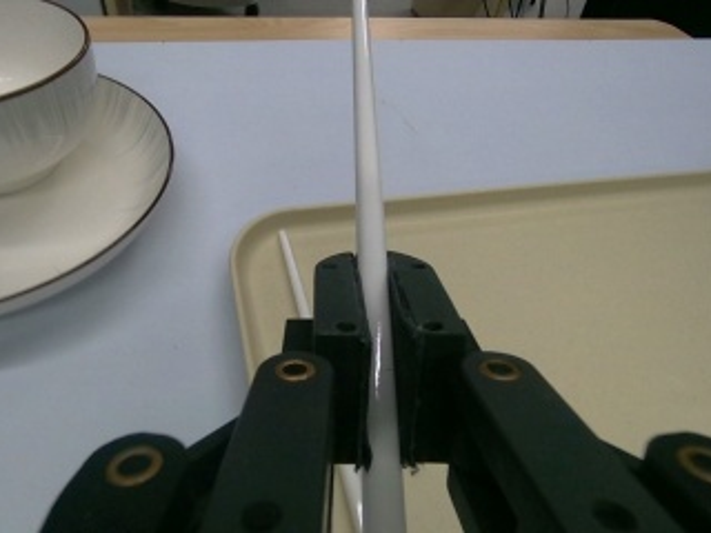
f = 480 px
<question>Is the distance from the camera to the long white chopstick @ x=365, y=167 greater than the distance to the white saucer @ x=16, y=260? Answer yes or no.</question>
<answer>no</answer>
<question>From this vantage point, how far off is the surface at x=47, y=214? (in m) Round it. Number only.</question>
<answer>0.22</answer>
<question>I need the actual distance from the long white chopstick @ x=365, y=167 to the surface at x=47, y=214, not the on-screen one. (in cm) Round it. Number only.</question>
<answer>18</answer>
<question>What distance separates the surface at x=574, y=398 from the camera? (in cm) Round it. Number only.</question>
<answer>21</answer>
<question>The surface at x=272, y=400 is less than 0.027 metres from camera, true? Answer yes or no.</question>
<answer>no</answer>
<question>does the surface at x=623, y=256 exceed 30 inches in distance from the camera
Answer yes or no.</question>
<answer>no</answer>
